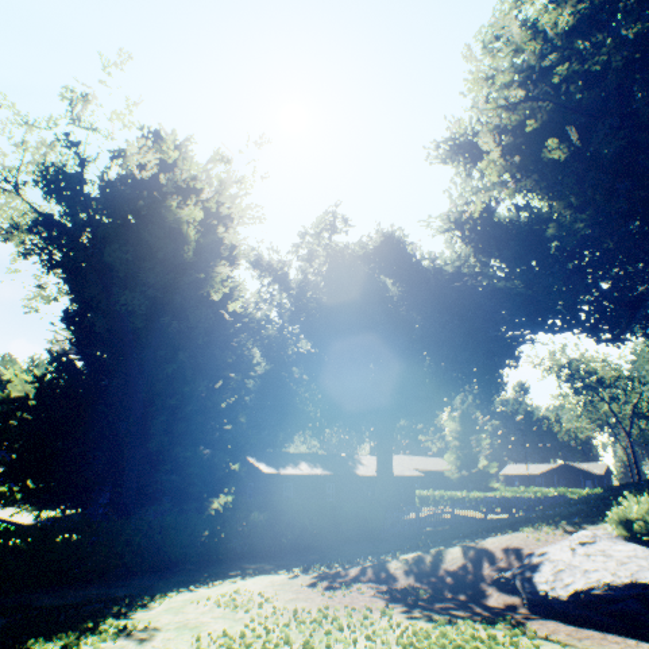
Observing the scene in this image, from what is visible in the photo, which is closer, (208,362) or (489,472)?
(208,362)

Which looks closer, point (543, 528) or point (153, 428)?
point (543, 528)

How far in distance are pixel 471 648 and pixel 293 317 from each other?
112 feet

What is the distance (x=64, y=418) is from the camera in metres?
20.6

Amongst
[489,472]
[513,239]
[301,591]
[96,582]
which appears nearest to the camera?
[301,591]

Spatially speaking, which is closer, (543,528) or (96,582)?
(543,528)

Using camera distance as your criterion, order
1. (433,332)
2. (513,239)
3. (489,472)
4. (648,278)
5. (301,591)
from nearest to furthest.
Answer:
1. (301,591)
2. (648,278)
3. (513,239)
4. (433,332)
5. (489,472)

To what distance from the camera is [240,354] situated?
28.2m

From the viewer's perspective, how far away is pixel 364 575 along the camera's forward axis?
36.1ft

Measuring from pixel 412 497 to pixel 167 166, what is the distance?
141ft

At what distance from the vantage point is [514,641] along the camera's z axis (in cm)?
669

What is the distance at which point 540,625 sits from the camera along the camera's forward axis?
760 cm

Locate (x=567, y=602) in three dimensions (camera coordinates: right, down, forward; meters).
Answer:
(4.53, 5.16, 7.91)

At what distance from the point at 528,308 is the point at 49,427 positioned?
26466 millimetres

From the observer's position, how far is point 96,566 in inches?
577

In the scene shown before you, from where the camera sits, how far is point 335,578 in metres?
10.9

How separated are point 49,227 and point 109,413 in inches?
348

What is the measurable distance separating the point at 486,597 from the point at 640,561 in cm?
309

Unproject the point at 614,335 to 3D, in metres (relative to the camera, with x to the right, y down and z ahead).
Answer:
(16.80, 0.59, 24.12)

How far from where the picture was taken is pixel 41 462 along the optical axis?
19580mm

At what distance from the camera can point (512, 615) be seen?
8129 millimetres

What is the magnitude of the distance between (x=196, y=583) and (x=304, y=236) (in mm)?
32447

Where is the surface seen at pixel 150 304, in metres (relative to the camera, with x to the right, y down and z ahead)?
(-8.96, -1.09, 22.87)
